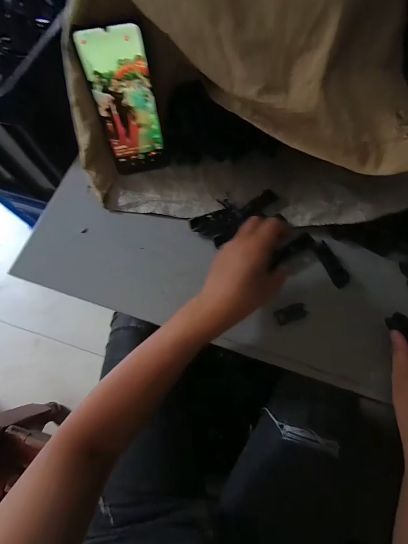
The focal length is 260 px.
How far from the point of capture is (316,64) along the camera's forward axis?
22.8 cm

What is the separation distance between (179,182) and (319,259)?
23.7 centimetres

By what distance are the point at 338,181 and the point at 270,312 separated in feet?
0.68

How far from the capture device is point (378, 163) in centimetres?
24.4

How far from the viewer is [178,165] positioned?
16.31 inches

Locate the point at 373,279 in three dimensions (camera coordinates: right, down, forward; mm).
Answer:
(224, 10, 345)

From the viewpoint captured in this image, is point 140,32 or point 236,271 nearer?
point 236,271

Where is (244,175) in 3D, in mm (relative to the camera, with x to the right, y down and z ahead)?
(63, -151, 407)

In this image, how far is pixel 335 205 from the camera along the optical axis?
14.11 inches

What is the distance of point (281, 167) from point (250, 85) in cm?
16.2

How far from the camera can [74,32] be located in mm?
284

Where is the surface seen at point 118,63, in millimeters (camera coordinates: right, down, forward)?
(-102, -248, 311)

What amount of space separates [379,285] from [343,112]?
0.22 meters

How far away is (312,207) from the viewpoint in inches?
14.63

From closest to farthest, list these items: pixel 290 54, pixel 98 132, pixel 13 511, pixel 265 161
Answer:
pixel 13 511 < pixel 290 54 < pixel 98 132 < pixel 265 161

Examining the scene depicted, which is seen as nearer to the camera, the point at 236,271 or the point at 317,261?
the point at 236,271

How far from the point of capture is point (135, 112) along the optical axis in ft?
1.15

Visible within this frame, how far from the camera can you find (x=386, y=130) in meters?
0.24

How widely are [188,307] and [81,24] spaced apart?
32.7 centimetres

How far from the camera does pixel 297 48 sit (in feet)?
0.76

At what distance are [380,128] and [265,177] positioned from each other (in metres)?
0.17

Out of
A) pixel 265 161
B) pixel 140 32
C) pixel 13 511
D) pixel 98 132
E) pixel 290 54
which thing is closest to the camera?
pixel 13 511

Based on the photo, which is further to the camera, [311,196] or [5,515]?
[311,196]
